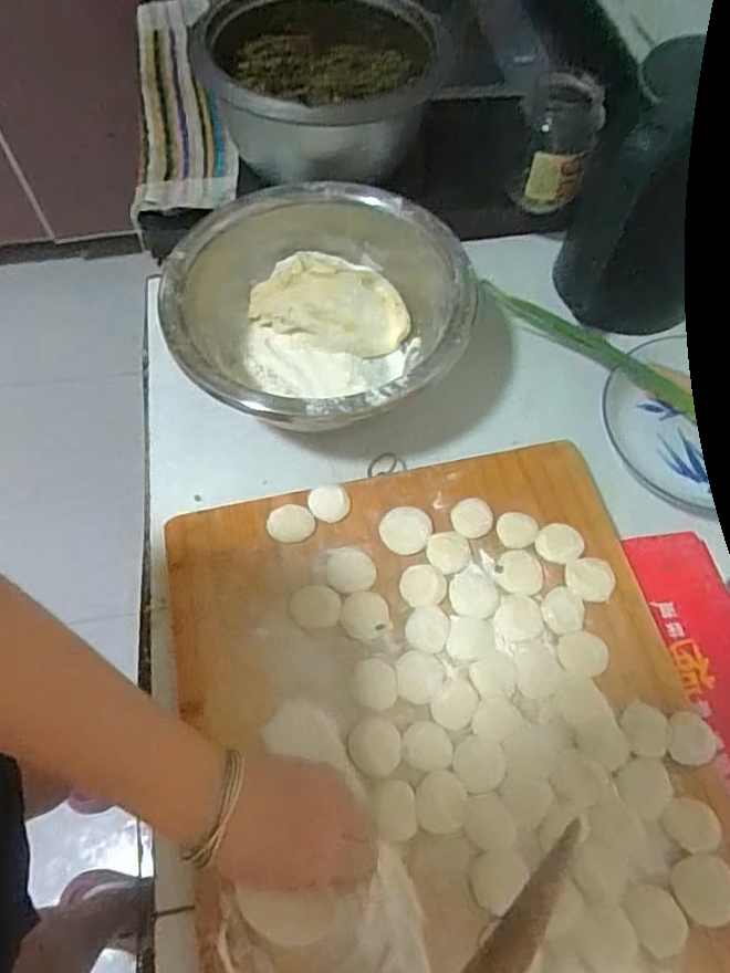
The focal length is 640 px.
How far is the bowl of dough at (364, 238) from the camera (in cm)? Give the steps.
Edge pixels: (157, 302), (479, 302)
True size ≈ 30.3 cm
Apparent size = 479 − 157 = 322 px
Depth = focal length × true size / apparent size = 640 × 30.3 / 322 = 60.2 cm
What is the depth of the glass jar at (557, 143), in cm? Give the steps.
Edge pixels: (567, 69), (548, 214)
True size ≈ 14.5 cm
Apparent size = √((567 − 548)² + (214 − 69)²) = 146 px
Depth = focal length × true size / apparent size = 640 × 14.5 / 146 = 63.6 cm
